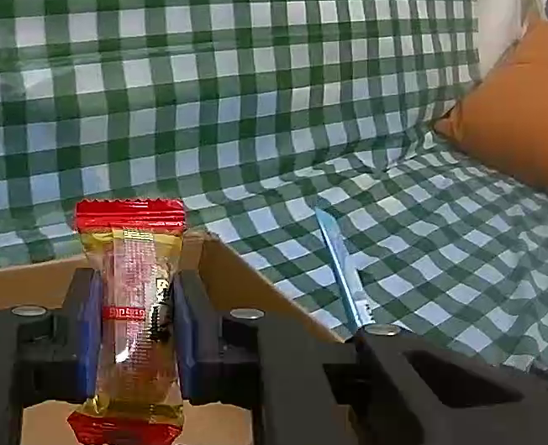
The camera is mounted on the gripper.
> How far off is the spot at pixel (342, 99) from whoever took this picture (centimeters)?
Close to 89.5 cm.
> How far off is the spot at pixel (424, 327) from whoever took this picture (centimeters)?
Close to 64.5 cm.
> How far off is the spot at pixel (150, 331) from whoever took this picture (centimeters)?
Close to 14.4 cm.
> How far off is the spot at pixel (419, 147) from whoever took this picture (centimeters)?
Close to 103.4 cm.
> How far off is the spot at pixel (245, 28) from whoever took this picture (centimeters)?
Close to 76.5 cm.
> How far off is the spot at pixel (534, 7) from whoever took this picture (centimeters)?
Close to 122.4 cm.
